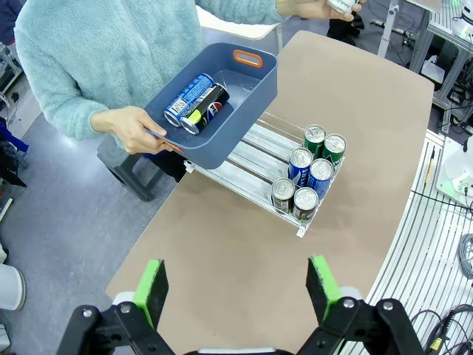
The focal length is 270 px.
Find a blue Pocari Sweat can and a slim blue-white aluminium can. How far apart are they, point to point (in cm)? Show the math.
Blue Pocari Sweat can: pixel (301, 158), depth ≈ 57.3 cm
Slim blue-white aluminium can: pixel (321, 175), depth ≈ 55.0 cm
Offset across the image ≈ 5.4 cm
Depth offset = 57.3 − 55.0 = 2.3 cm
Total distance = √(offset across the image² + depth offset²) = √(5.4² + 2.3²) = 5.9 cm
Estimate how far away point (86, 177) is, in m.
1.955
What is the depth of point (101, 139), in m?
2.092
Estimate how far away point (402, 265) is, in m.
0.677
